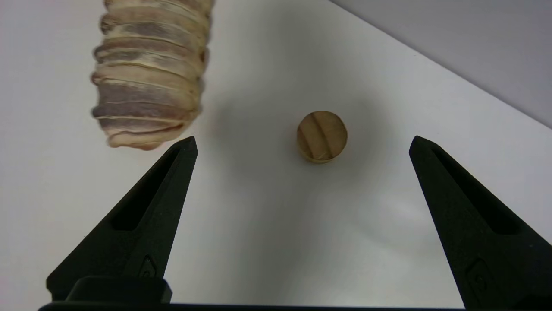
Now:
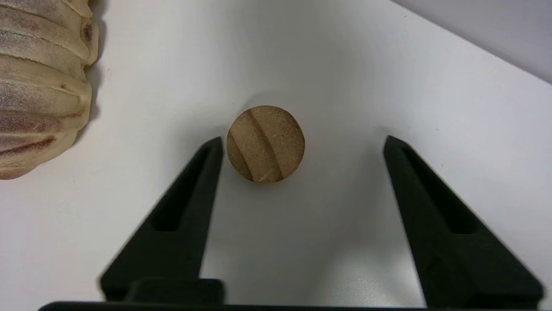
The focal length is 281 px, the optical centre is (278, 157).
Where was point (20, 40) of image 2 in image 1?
[175, 62]
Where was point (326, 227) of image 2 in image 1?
[356, 195]
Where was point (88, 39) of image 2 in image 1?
[202, 61]
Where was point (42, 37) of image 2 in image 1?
[185, 60]
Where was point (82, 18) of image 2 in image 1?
[199, 47]
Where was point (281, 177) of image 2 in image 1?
[331, 156]
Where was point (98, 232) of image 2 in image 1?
[197, 192]
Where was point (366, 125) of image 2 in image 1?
[386, 127]
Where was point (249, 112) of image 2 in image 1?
[311, 114]
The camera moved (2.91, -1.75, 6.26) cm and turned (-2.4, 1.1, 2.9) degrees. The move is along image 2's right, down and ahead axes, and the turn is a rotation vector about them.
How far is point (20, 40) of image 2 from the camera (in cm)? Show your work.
In image 1: (175, 62)
Lens distortion: small
Corrected for the turn = (175, 62) rotated by (2.4, -1.1, -2.9) degrees = (162, 54)
Parallax in x = 162 - 20 = 142 px
Pixels from centre = 162 - 278 = -116 px
Depth = (focal length * move right - pixels from centre * move ahead) / parallax = (281 * 2.91 - (-116) * 6.26) / 142 = (817.71 - (-726.16)) / 142 = 1543.87 / 142 = 10.9 cm
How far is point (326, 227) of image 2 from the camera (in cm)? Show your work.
In image 1: (356, 195)
Lens distortion: small
Corrected for the turn = (356, 195) rotated by (2.4, -1.1, -2.9) degrees = (351, 179)
Parallax in y = 179 - 227 = -48 px
Pixels from centre = 179 - 157 = 22 px
Depth = (focal length * move down - pixels from centre * move ahead) / parallax = (281 * (-1.75) - 22 * 6.26) / (-48) = (-491.75 - 137.72) / (-48) = -629.47 / (-48) = 13.1 cm
